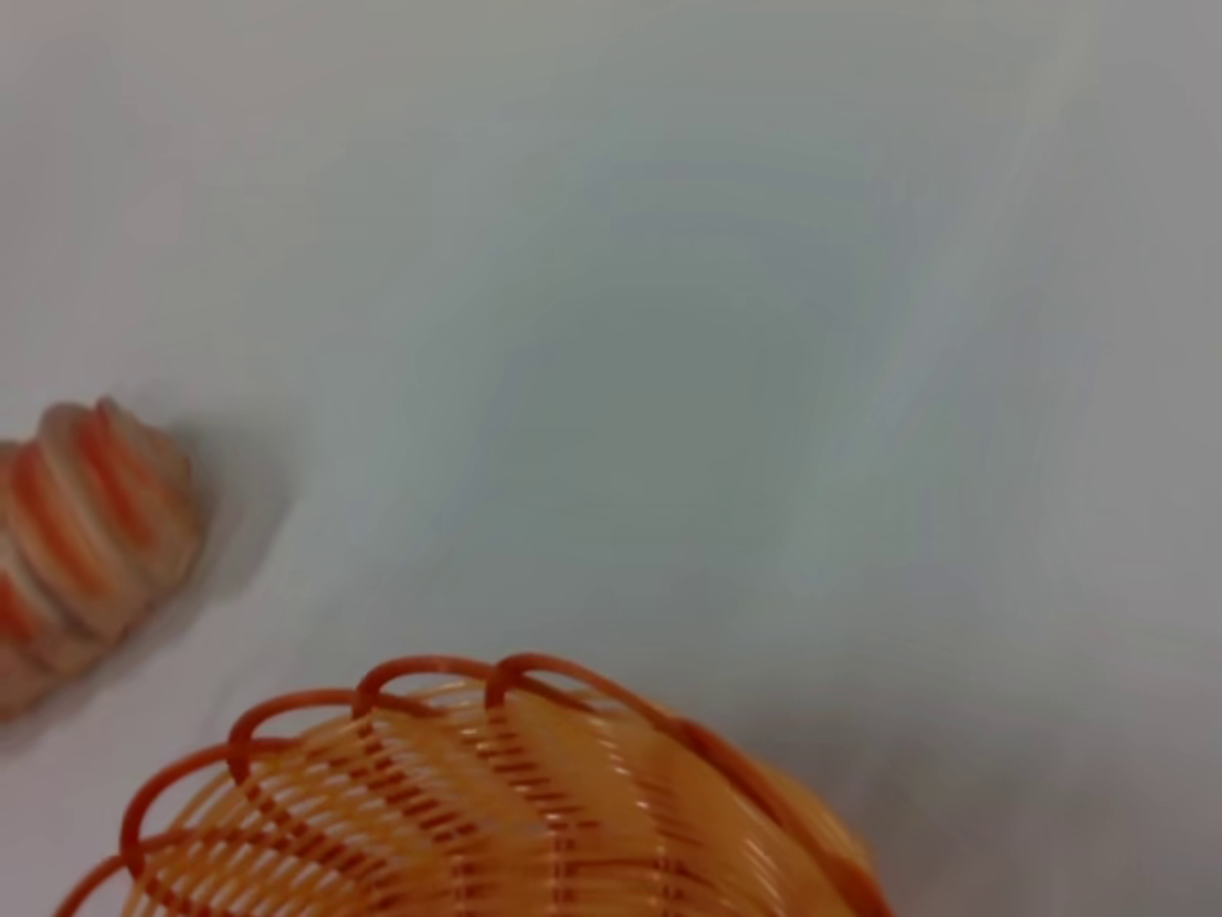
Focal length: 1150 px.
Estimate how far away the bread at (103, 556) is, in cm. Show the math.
Real size ≈ 6.8 cm
Opposite edges: (103, 400), (103, 658)
Size in pixels = 658 - 400 = 258 px
Distance = focal length × real size / size in pixels = 1150 × 6.8 / 258 = 30.3 cm
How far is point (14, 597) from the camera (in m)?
0.289
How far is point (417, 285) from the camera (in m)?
0.333
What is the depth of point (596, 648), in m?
0.264
